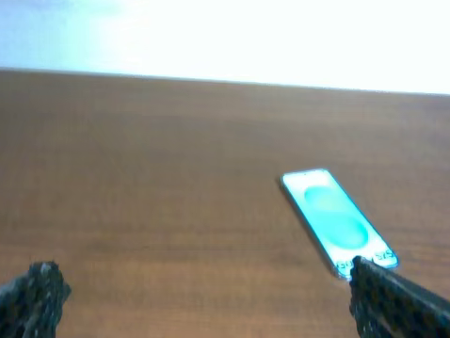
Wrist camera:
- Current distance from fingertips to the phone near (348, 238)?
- 0.273 meters in a straight line.
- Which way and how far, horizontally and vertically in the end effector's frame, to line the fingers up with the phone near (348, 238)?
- Shift 0.146 meters to the right and 0.135 meters down.
